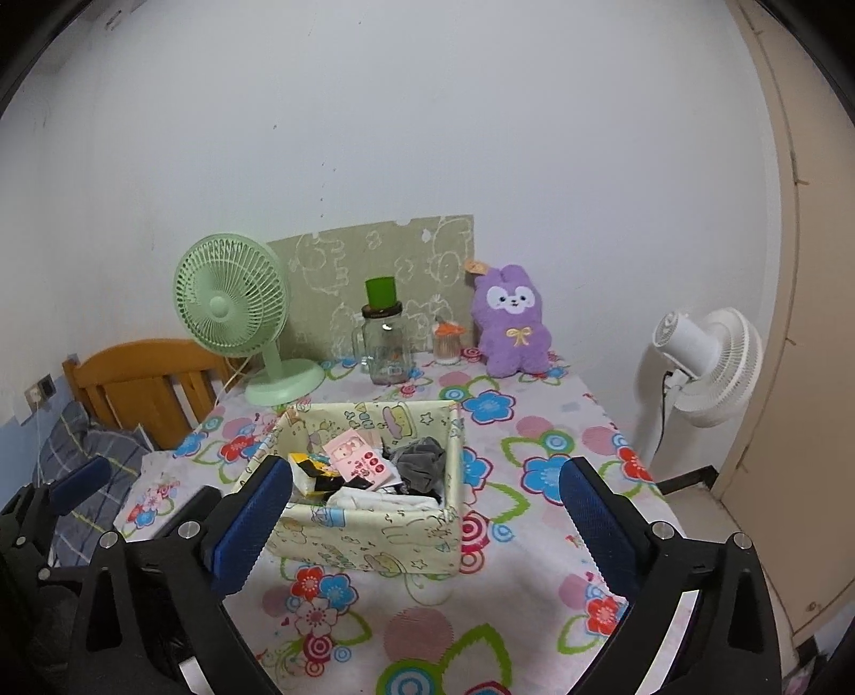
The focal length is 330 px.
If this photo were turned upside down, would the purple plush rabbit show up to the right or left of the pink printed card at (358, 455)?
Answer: left
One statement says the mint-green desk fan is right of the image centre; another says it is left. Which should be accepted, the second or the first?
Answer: the second
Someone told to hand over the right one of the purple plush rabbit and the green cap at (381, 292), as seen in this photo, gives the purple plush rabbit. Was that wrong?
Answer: no
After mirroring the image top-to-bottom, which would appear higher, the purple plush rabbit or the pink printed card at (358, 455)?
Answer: the pink printed card
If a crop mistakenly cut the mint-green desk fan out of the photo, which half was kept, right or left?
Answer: right
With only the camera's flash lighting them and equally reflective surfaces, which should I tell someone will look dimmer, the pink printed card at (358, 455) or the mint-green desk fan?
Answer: the mint-green desk fan
